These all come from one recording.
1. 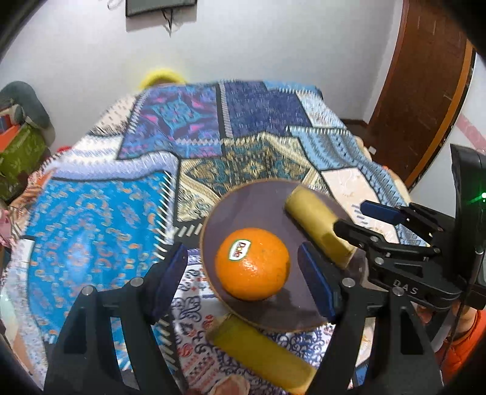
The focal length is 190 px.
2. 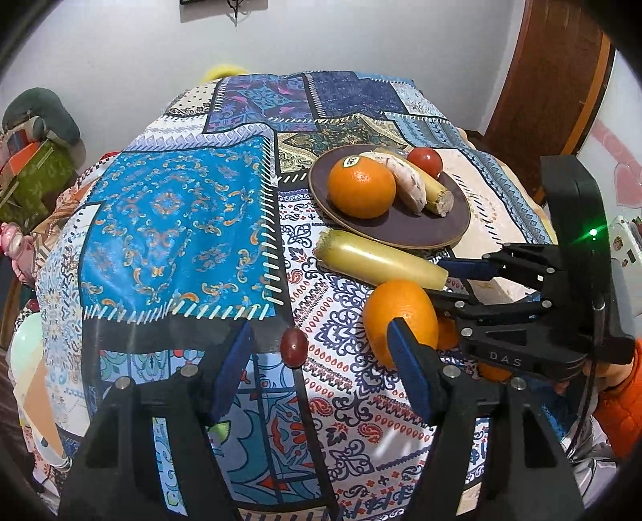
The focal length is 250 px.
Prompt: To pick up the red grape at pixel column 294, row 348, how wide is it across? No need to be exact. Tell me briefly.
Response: Around 0.02 m, I'd say.

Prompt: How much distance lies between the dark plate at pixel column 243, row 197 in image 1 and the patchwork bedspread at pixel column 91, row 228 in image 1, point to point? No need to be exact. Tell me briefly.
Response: It comes to 0.20 m.

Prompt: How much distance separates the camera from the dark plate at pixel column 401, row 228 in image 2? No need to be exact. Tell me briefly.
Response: That's 0.24 m.

